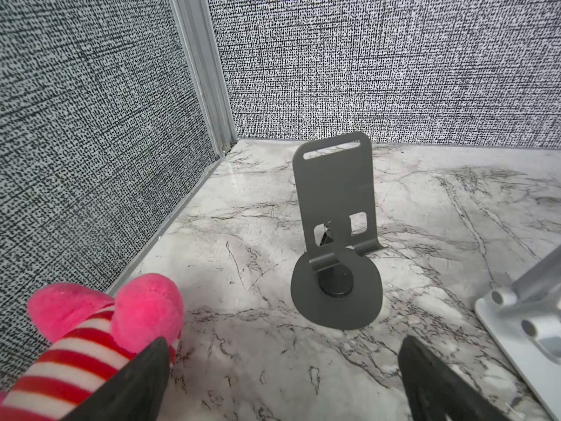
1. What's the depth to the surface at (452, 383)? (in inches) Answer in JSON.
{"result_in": 2.4}
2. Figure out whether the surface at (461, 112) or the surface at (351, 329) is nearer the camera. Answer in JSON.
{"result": "surface at (351, 329)"}
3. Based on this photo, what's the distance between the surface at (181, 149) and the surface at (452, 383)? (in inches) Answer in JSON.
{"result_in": 17.5}
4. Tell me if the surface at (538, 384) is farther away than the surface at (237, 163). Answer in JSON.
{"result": false}
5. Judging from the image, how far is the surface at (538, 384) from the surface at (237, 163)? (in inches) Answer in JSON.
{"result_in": 15.3}
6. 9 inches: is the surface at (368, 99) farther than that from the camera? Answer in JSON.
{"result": true}
